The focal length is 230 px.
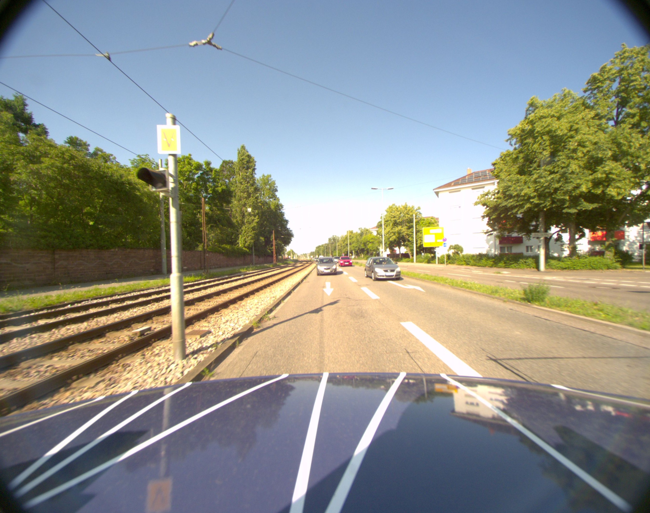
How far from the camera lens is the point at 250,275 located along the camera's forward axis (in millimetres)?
22362

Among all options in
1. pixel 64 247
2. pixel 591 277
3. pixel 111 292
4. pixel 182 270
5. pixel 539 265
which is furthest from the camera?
pixel 182 270

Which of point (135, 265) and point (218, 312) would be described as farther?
point (135, 265)

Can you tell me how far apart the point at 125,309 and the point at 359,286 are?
9.99 metres

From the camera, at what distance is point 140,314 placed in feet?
23.4

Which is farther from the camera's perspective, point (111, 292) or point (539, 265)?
point (539, 265)

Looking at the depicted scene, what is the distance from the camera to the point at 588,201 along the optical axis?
16464 mm

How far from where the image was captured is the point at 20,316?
22.2ft

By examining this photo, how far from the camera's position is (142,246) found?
19858mm

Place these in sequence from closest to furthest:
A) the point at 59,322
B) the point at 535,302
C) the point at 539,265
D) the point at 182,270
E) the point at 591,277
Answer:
the point at 535,302 < the point at 59,322 < the point at 591,277 < the point at 539,265 < the point at 182,270

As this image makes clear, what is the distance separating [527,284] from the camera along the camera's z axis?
1175cm

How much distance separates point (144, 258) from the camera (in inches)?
747

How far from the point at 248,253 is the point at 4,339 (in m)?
38.6

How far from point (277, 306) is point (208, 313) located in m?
2.12

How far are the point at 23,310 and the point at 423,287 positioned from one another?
14.9 metres

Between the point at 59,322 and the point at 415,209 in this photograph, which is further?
the point at 415,209

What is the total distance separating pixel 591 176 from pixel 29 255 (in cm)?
3305

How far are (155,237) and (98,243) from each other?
18.6 feet

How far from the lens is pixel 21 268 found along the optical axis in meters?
11.3

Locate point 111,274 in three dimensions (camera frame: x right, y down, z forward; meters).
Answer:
(-15.07, 1.08, 16.03)

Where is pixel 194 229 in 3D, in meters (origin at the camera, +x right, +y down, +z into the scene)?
(-15.01, -3.37, 26.04)

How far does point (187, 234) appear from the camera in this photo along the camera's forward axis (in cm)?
2492

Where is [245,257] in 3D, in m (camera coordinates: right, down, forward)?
(-15.11, -0.34, 42.50)
